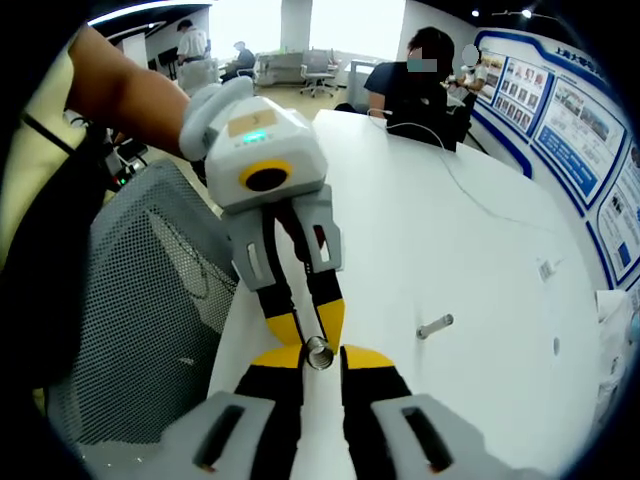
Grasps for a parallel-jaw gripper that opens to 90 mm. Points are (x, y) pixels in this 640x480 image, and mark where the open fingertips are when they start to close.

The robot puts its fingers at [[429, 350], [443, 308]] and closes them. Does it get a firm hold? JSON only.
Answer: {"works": true}

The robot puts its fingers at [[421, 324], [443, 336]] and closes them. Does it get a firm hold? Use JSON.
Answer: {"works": true}

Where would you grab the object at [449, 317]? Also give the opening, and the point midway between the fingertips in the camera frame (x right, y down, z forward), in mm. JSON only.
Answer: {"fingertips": [[423, 340], [443, 314]], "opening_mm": 42, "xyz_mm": [119, 87, 194]}

